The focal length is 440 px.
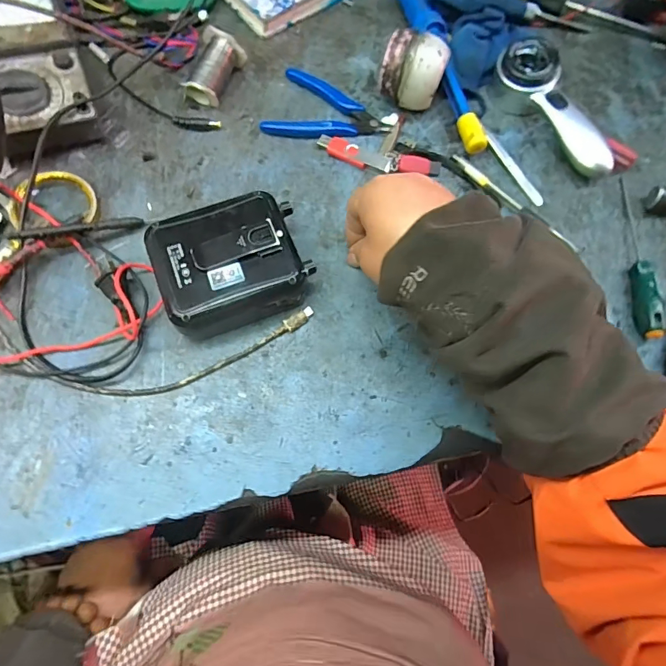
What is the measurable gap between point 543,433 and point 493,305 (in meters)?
0.08

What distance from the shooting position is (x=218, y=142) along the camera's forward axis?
0.43 metres

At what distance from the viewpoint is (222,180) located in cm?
41.5

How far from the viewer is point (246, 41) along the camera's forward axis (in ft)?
1.56

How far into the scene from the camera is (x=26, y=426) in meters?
0.33

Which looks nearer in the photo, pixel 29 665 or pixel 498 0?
pixel 29 665

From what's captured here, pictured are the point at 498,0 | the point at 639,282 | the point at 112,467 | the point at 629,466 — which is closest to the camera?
the point at 629,466

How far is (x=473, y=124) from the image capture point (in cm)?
41.1

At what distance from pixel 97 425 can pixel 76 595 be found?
209 millimetres

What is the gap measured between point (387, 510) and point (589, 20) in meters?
0.63

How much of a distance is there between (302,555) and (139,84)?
487 millimetres

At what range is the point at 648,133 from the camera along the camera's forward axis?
0.45m

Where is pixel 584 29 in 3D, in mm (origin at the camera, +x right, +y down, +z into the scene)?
(285, -345, 497)

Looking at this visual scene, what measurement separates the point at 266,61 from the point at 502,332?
394mm

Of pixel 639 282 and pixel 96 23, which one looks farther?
pixel 96 23

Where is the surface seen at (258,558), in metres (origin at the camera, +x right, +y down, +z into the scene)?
(-0.066, 0.200, 0.389)

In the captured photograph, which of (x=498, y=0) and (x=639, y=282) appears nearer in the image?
(x=639, y=282)

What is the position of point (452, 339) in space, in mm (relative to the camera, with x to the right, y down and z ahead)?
(73, 4, 268)

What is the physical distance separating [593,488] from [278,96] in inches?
17.23

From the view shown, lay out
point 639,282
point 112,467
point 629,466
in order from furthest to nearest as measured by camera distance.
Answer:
1. point 639,282
2. point 112,467
3. point 629,466

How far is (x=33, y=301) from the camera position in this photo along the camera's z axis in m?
0.37

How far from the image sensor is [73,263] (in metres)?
0.38

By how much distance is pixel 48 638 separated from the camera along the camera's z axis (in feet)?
1.22
